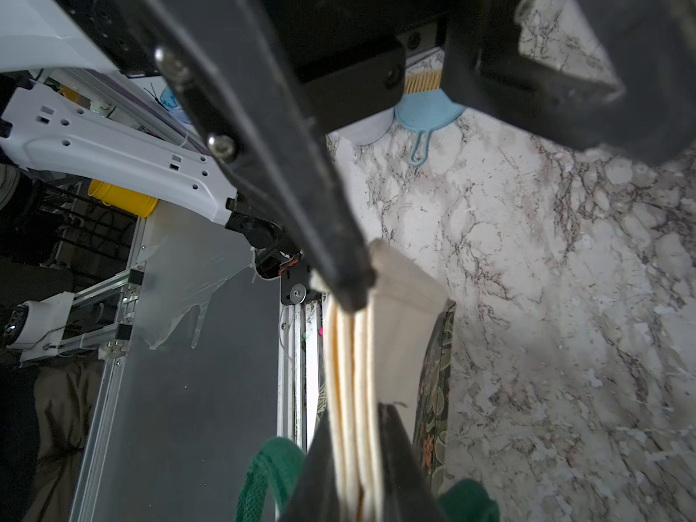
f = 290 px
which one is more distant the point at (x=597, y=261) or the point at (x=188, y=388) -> the point at (x=188, y=388)
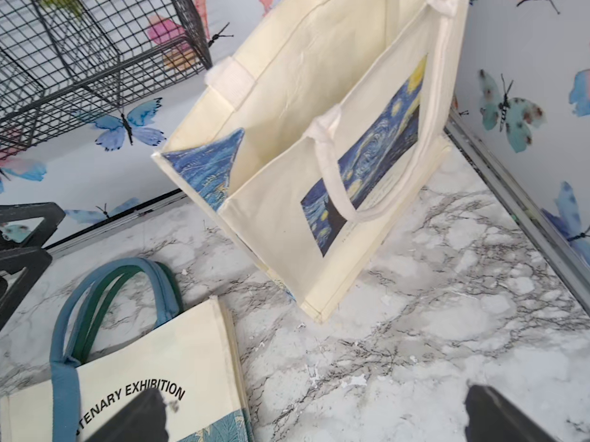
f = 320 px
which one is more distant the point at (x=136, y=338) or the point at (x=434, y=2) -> the point at (x=136, y=338)
